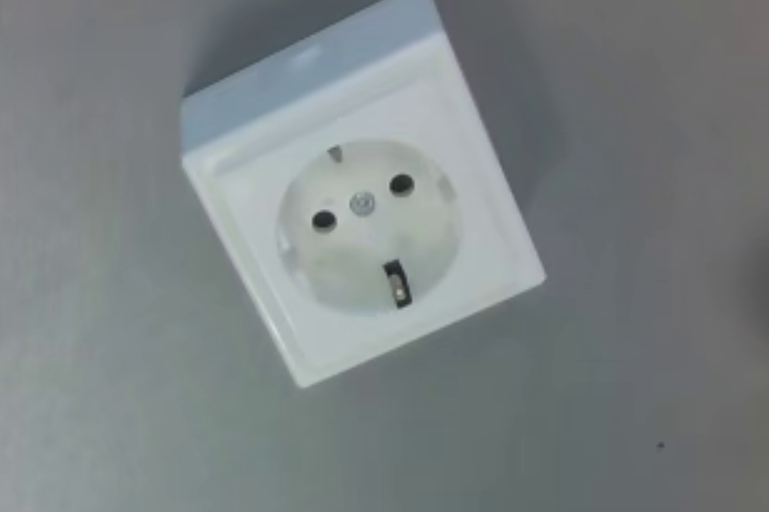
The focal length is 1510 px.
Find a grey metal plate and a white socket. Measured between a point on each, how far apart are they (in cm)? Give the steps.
Grey metal plate: pixel (760, 61), depth ≈ 35.9 cm
White socket: pixel (343, 168), depth ≈ 33.2 cm
Gap in the image plane ≈ 10.4 cm
Depth gap = 35.9 − 33.2 = 2.7 cm
Straight-line distance = √(gap in the image plane² + depth gap²) = √(10.4² + 2.7²) = 10.7 cm
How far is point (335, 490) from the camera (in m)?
0.41
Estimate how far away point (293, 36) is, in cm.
35.4
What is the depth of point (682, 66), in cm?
35.9
